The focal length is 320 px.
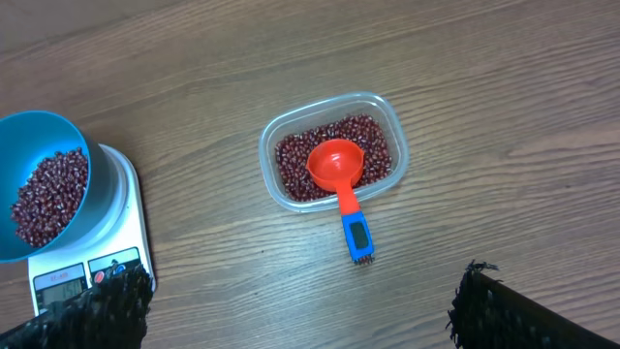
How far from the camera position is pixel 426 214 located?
0.389 m

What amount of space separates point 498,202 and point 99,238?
1.634ft

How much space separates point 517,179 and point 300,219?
276 millimetres

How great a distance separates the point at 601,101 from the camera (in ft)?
1.321

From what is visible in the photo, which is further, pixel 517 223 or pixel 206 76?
pixel 206 76

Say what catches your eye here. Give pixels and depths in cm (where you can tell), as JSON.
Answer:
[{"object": "orange scoop", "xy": [336, 165], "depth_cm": 38.1}, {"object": "clear plastic tub", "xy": [395, 131]}]

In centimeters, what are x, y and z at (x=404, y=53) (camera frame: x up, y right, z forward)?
(17.0, 13.9, 44.8)

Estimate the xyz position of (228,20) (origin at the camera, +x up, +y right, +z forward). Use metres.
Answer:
(0.239, -0.125, 0.492)

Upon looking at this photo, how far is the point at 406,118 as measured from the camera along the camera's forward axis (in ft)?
1.388

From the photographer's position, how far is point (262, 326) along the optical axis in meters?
0.377

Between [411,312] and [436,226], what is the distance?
10.6 cm

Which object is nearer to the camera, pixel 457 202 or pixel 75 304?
pixel 75 304

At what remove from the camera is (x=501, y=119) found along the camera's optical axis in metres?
0.410

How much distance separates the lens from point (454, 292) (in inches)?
14.37

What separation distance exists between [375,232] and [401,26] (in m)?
0.301

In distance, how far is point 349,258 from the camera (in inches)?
15.20

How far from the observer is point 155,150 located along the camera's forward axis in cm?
44.9

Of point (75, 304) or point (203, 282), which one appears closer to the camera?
point (75, 304)
